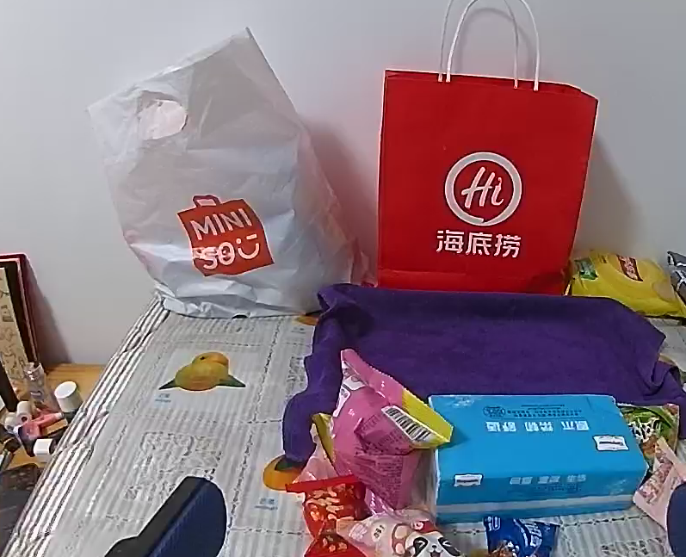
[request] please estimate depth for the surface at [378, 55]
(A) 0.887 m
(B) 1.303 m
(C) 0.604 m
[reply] C
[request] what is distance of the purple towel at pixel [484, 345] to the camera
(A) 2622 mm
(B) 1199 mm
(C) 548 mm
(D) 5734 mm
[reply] C
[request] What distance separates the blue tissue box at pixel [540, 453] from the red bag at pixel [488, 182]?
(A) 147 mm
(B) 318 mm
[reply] B
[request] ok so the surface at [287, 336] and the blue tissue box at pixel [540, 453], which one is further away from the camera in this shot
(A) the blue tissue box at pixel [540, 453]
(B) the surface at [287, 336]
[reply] B
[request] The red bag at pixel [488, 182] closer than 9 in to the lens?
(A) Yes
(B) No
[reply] B
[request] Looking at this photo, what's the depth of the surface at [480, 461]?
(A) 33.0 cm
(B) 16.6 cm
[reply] A
